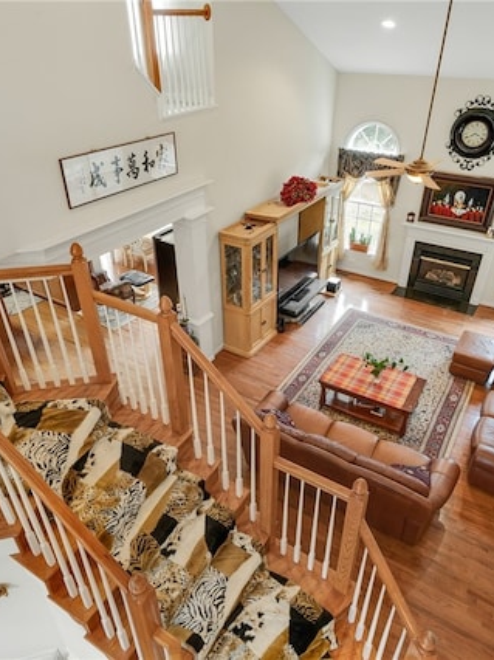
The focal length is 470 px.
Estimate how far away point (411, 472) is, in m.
3.97
